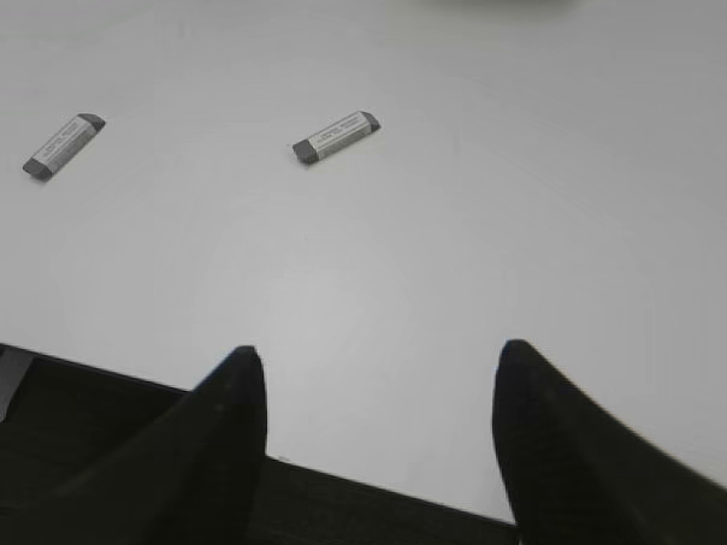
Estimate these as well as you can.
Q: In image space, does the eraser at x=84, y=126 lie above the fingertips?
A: yes
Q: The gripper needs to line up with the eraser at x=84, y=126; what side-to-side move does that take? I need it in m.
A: left: 0.206 meters
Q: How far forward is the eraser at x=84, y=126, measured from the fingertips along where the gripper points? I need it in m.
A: ~0.335 meters
